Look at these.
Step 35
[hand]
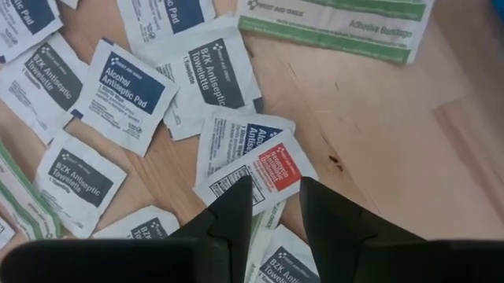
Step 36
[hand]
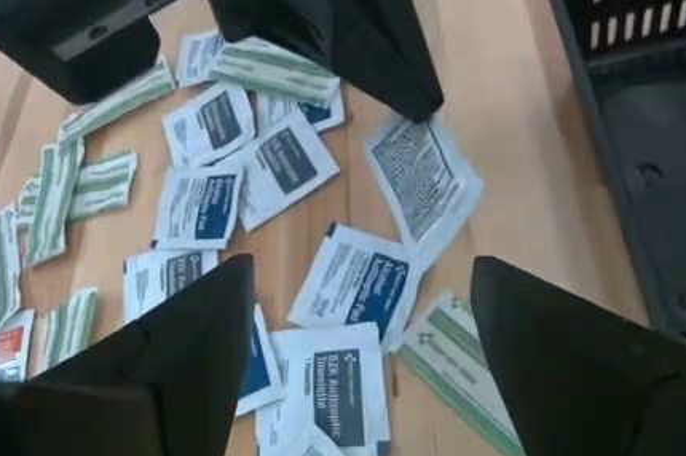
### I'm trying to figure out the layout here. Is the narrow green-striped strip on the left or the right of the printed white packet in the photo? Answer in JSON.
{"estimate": "right"}

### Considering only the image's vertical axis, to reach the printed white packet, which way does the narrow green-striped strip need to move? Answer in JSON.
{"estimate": "up"}

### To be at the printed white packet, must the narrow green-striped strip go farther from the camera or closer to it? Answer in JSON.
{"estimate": "farther"}

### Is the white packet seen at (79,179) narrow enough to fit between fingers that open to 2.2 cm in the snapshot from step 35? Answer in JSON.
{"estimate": false}

